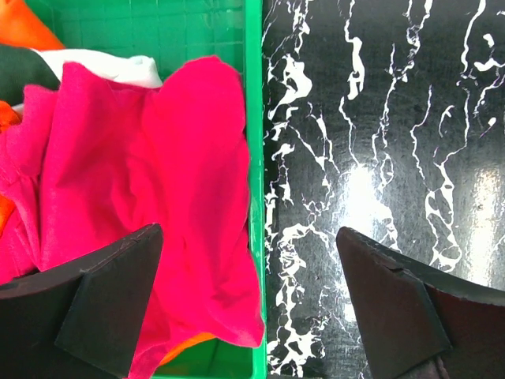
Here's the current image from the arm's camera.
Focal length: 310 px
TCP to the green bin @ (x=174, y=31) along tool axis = 21.1 centimetres
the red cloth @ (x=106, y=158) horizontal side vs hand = Left
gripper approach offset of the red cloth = 6.4 centimetres
